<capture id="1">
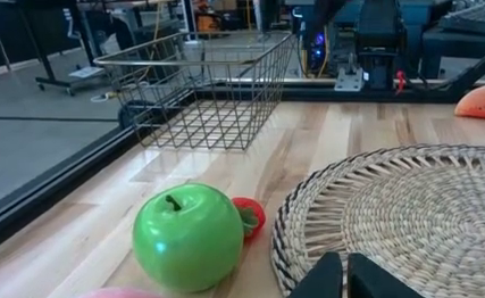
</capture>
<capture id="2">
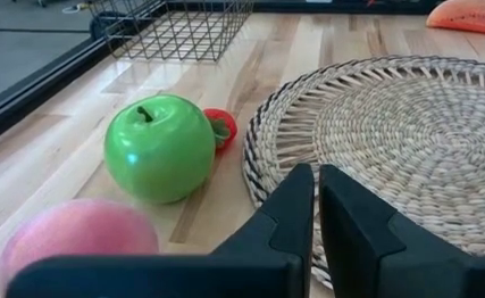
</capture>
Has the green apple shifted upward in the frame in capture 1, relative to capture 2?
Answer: No
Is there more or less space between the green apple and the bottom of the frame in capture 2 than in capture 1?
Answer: More
